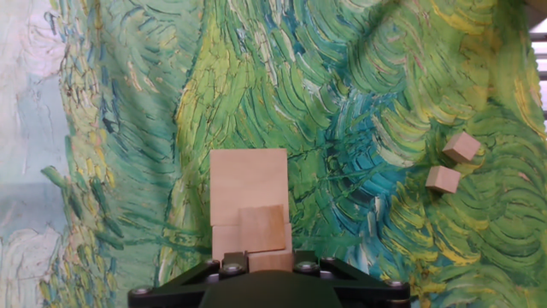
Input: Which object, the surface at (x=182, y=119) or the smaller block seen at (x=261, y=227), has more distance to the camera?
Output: Looks like the surface at (x=182, y=119).
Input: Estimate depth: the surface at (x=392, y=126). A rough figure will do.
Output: 37 centimeters, roughly.
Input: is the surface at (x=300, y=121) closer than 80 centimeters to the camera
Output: yes
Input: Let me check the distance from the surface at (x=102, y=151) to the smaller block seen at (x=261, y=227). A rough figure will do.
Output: It comes to 18 centimeters.
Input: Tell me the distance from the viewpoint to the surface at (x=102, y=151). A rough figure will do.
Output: About 35 centimeters.
